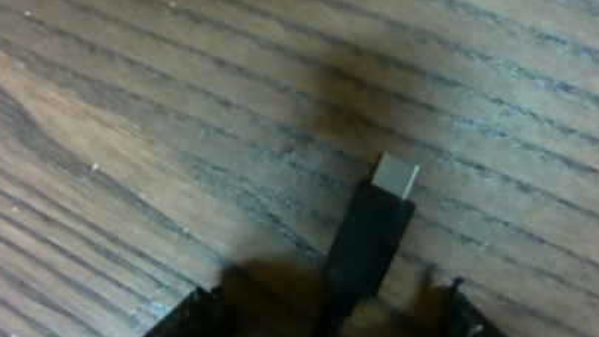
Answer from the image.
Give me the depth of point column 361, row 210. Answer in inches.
The estimated depth of point column 361, row 210 from the camera is 3.7 inches.

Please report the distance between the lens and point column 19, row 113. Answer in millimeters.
The estimated depth of point column 19, row 113 from the camera is 110 millimeters.

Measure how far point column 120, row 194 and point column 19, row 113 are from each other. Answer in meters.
The segment joining point column 120, row 194 and point column 19, row 113 has a length of 0.029 meters.

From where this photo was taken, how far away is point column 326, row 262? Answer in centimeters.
In camera coordinates, point column 326, row 262 has a depth of 10.1 centimeters.

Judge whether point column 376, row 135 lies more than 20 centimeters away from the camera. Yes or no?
no

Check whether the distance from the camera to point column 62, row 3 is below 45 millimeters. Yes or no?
no

